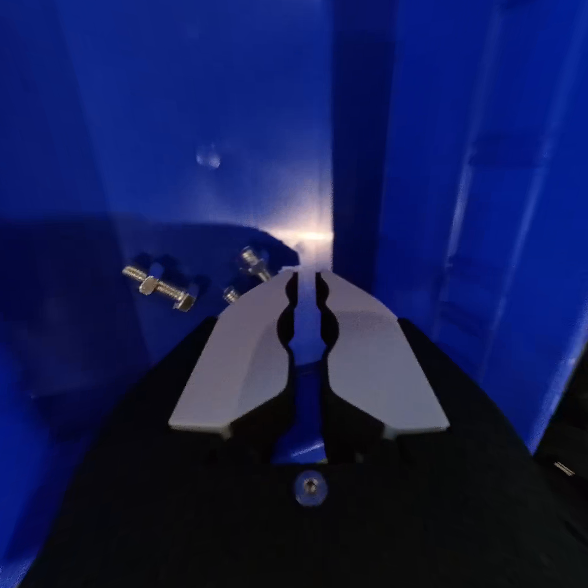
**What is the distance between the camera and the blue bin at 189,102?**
11.6 centimeters

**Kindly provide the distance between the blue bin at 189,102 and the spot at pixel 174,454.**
12.5 centimeters

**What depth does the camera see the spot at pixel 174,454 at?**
6.0 centimeters

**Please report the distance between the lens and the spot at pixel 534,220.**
9.3 centimeters

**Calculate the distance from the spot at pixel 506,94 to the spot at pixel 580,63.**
2.0 centimeters

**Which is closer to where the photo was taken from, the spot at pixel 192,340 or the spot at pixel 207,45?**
the spot at pixel 192,340

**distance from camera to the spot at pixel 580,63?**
7.6 centimeters

